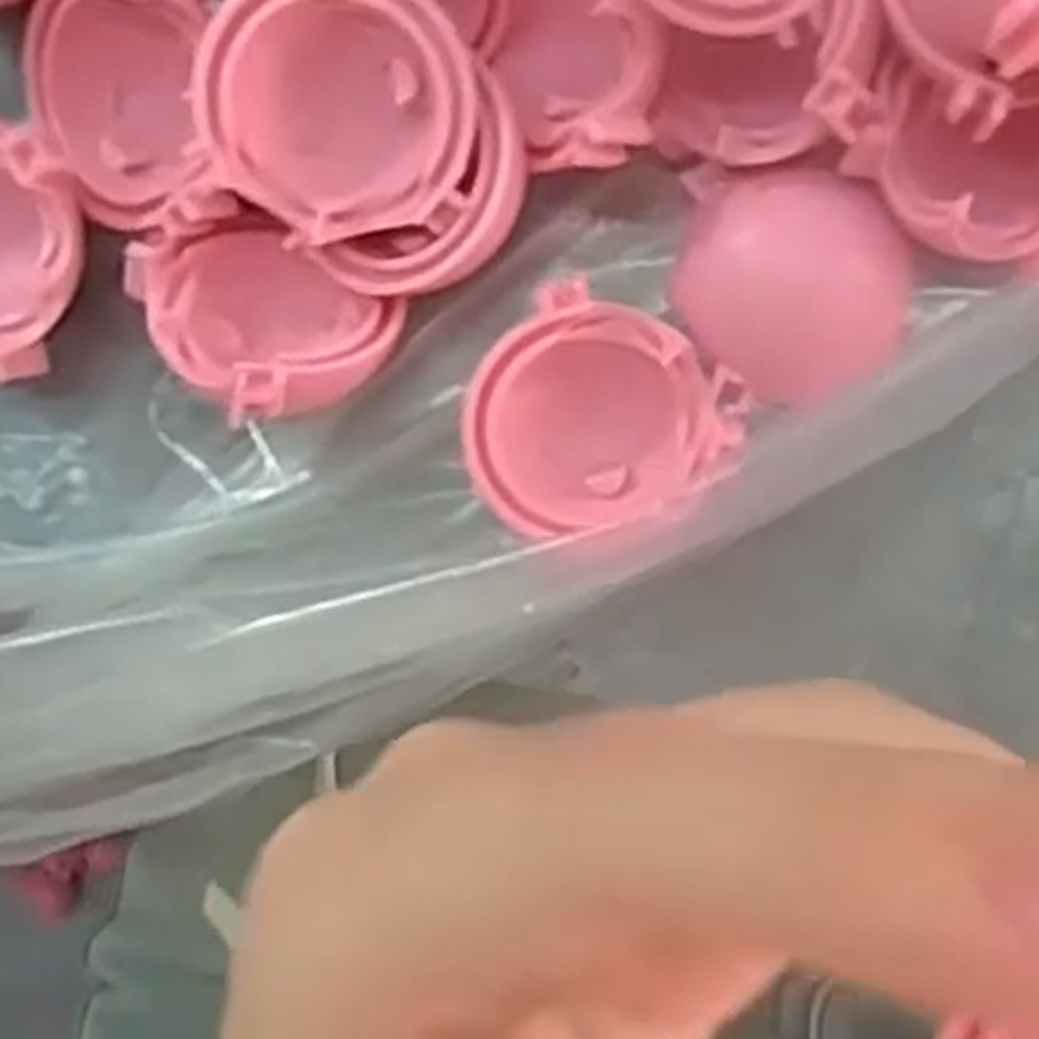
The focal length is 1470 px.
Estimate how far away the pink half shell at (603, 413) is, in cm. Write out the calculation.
Edge pixels: (676, 328), (502, 523)
Physical size ≈ 3.1 cm
Size in pixels = √((676 - 502)² + (523 - 328)²) = 261 px
Depth = focal length · physical size / size in pixels = 1470 · 3.1 / 261 = 17.5 cm
